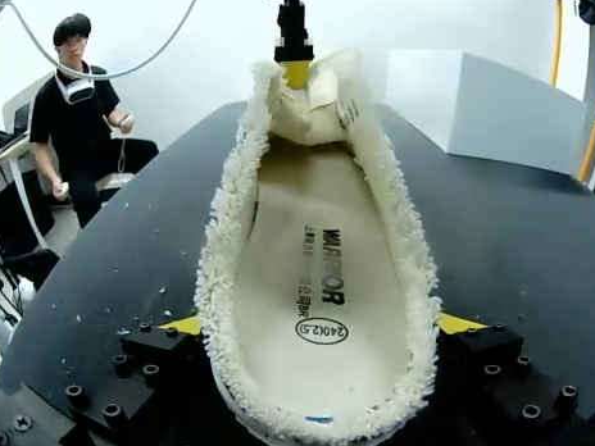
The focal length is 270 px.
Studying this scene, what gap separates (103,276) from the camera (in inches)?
5.47

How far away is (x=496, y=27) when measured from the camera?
0.985 metres

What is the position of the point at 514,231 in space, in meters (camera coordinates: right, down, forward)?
(0.179, 0.008, 0.171)

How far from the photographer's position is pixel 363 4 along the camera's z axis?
1.068 m

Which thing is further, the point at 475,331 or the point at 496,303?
the point at 496,303

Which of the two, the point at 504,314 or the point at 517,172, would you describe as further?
the point at 517,172

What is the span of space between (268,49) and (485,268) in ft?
4.805

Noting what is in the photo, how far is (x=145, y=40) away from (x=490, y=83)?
167.0cm

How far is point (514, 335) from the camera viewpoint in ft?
0.195

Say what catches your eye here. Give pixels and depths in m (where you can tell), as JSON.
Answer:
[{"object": "cream insole", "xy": [321, 299], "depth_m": 0.105}, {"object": "shoe", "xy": [316, 235]}]

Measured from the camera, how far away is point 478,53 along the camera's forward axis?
1.119 m

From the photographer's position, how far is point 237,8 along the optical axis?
1074 millimetres

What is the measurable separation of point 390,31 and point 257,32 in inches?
28.45

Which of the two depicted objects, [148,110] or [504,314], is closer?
[504,314]

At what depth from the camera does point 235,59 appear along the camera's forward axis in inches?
49.07

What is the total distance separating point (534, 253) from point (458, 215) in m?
0.073

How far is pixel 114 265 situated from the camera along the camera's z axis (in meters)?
0.147

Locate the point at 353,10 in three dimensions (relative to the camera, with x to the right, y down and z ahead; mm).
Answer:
(264, -1136, 1097)
